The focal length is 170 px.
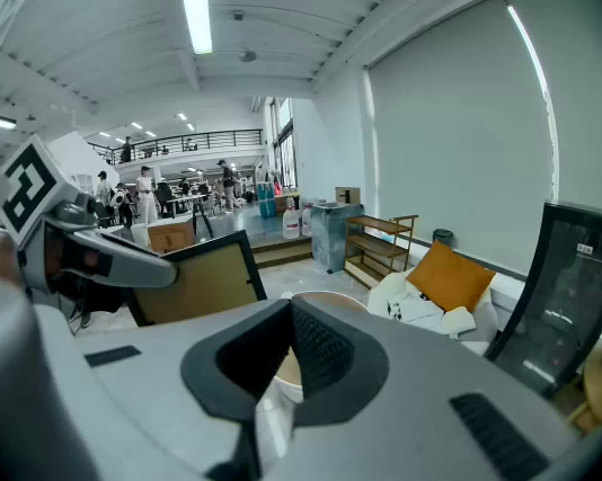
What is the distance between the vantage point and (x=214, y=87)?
174.7 centimetres

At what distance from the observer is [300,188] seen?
391.3 cm

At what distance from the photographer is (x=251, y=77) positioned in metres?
1.866

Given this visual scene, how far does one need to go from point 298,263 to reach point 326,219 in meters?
0.836

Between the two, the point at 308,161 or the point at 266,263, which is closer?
the point at 266,263

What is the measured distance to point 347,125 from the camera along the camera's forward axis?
1878mm

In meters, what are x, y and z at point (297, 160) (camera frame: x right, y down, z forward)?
(-0.087, -1.915, 3.777)

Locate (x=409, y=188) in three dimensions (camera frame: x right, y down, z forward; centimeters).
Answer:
(114.9, -51.3, 156.1)

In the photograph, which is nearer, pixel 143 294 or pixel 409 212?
pixel 143 294

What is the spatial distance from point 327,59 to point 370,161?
5.496ft

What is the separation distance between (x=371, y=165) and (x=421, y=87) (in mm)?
1016

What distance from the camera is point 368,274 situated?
169.2cm

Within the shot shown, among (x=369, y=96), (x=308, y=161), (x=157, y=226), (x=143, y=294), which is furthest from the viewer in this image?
(x=308, y=161)

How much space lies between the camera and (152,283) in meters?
0.126

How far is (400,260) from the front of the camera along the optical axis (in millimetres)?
1645

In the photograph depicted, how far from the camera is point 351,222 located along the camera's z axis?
1948mm

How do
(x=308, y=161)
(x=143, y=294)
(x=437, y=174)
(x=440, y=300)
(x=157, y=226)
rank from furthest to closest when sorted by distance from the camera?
(x=308, y=161) > (x=157, y=226) > (x=437, y=174) > (x=440, y=300) > (x=143, y=294)

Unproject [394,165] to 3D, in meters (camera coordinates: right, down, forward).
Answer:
(1.057, -0.819, 1.657)

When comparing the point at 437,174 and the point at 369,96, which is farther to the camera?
the point at 369,96

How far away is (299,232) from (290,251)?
0.455m

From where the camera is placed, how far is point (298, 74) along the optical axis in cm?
195.3

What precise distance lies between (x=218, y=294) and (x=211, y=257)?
0.155 feet

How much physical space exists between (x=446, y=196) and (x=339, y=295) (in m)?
1.274
